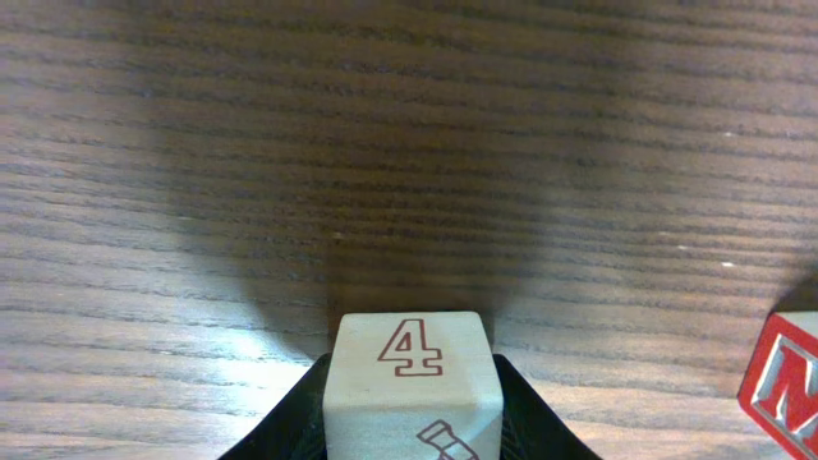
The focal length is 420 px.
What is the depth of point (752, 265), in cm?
10.0
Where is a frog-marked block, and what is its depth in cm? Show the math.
Position in the image: (413, 394)
Endpoints: (326, 385), (500, 385)
Size in pixels = 500 - 326 = 174 px
Actual size ≈ 3.1 cm
Distance = focal length * actual size / size in pixels = 420 * 3.1 / 174 = 7.5 cm
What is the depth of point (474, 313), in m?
0.095
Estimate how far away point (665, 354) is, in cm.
10.9
